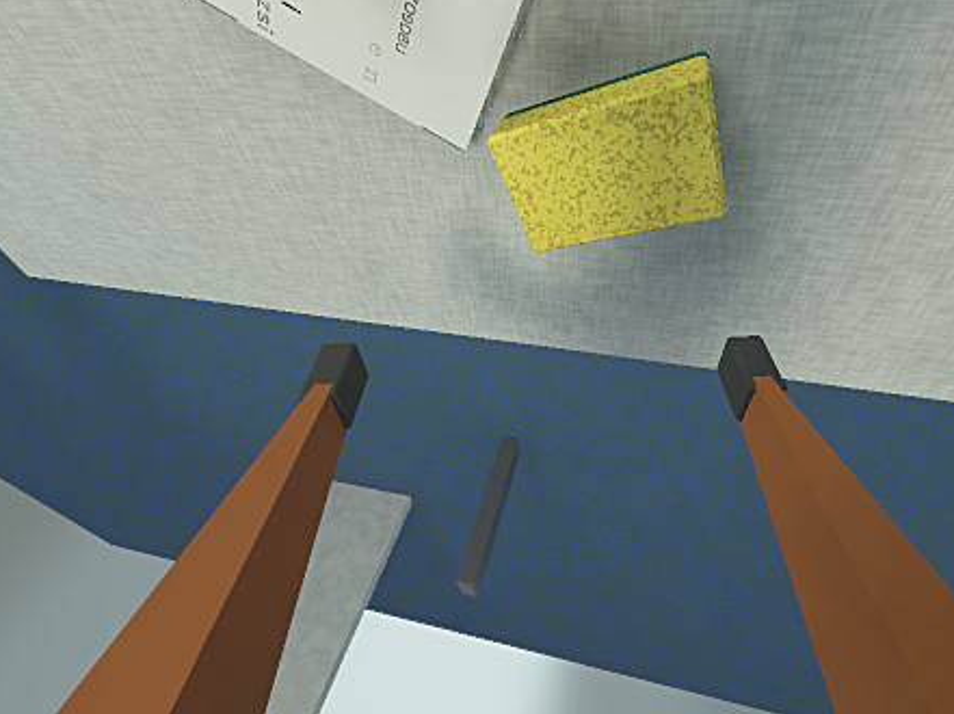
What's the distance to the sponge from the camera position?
0.199 meters

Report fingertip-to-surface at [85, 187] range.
0.386 meters

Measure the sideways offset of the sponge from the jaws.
right: 0.032 meters

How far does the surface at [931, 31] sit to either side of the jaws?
right: 0.144 meters

